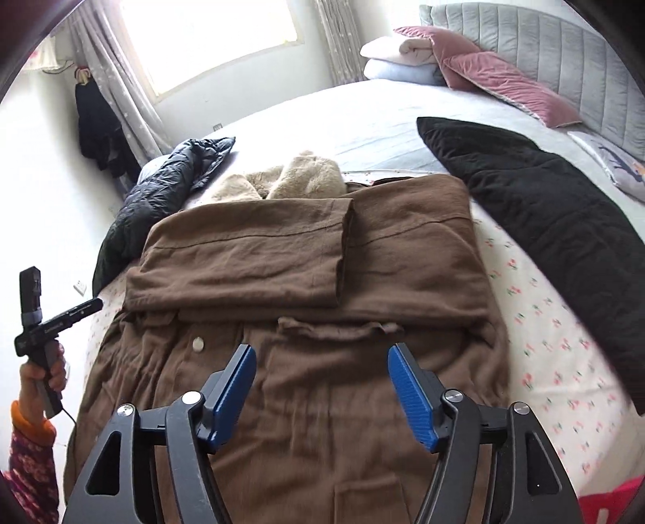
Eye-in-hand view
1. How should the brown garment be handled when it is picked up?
Grasp the fabric gently and lift slowly.
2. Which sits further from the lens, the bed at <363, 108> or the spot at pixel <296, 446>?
The bed at <363, 108>.
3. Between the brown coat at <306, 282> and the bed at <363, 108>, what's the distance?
Roughly 85.1 cm.
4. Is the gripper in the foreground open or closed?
The gripper is open.
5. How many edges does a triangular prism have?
Nine edges
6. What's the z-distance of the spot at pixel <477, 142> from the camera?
Roughly 37.2 cm.
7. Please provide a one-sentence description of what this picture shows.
A gripper with blue-padded fingers is positioned before a brown garment spread on a bed, with pillows and dark items around it and a hand holding a black device at the left.
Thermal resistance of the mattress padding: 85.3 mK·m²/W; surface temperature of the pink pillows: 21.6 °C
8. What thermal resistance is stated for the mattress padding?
85.3 mK·m²/W
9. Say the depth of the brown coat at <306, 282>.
Roughly 26.9 cm.
